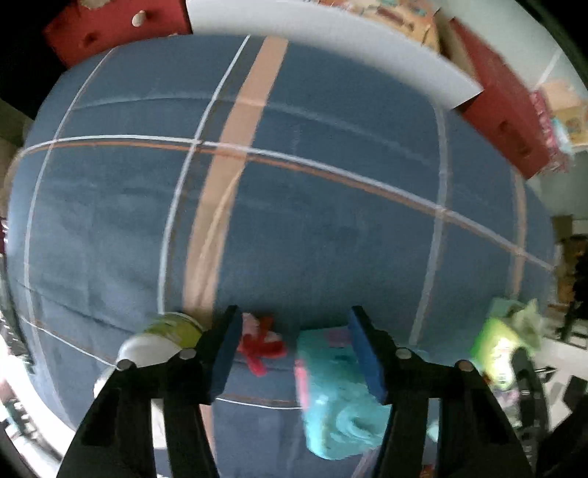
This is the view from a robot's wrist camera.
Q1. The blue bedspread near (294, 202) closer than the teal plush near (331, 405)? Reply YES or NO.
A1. NO

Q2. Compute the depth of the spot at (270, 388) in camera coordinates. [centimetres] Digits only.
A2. 17.6

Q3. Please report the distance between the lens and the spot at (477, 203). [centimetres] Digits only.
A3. 20.4

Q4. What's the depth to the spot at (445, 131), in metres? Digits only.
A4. 0.195

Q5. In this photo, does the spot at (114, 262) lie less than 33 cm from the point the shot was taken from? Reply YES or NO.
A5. YES

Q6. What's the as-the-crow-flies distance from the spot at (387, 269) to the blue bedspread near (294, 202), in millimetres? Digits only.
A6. 98

